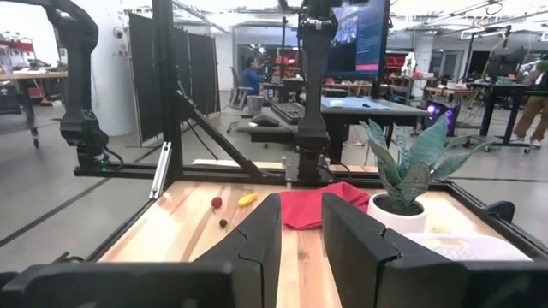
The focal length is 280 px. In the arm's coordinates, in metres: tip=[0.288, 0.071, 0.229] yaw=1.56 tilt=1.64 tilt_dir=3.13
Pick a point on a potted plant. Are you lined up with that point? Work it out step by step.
Potted plant: at (396, 209)
Where the gripper would land if it went straight down: below the picture
Error right in the picture ≈ 0.222 m
Error up in the picture ≈ 0.347 m
Picture right, in the arm's axes = (cos(yaw), sin(yaw)) = (cos(1.56), sin(1.56)) = (0.011, 1.000)
Picture up, in the arm's axes = (-sin(yaw), cos(yaw)) = (-1.000, 0.011)
Move = error right × picture right + error up × picture up = 0.222 × (0.011, 1.000) + 0.347 × (-1.000, 0.011) = (-0.345, 0.226) m
Goal = tip + move = (0.288, 0.071) + (-0.345, 0.226) = (-0.057, 0.297) m
Length of the move = √((-0.345)² + 0.226²) = 0.412 m
Lined up (within 0.02 m)? 0.412 ≥ 0.02, so no
